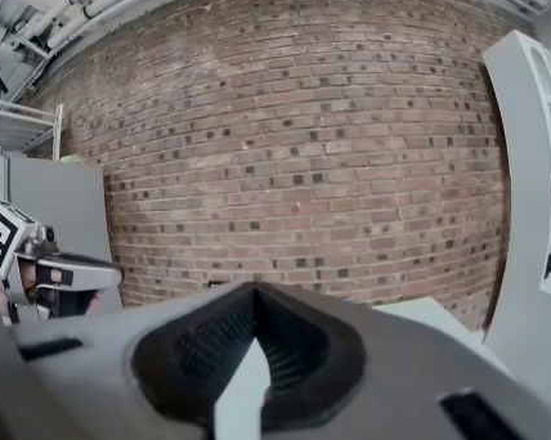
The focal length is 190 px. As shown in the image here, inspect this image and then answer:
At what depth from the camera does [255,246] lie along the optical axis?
843mm

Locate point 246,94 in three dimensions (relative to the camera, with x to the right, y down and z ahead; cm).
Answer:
(-12.1, -53.9, 72.8)

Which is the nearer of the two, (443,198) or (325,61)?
(325,61)

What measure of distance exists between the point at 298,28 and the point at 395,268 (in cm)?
118.4

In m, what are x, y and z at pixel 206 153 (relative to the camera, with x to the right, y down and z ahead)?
(-0.303, -0.287, 0.790)

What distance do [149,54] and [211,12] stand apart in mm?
420

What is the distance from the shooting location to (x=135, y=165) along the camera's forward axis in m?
0.832

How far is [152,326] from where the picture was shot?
62 millimetres

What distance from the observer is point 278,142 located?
756mm

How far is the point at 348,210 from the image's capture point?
30.76 inches

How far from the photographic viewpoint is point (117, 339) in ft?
0.164

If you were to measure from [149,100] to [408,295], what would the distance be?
5.219ft

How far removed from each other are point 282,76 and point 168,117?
0.575 m

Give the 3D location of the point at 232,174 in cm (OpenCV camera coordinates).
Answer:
(-18.3, -19.2, 79.6)

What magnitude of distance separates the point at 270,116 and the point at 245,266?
2.175ft

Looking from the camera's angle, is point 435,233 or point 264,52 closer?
point 264,52

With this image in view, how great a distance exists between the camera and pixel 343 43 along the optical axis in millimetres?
646

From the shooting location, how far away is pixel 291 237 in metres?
0.822

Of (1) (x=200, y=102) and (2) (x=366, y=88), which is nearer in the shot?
(2) (x=366, y=88)

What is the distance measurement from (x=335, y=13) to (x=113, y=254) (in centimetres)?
176.3

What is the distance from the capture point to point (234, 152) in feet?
2.554
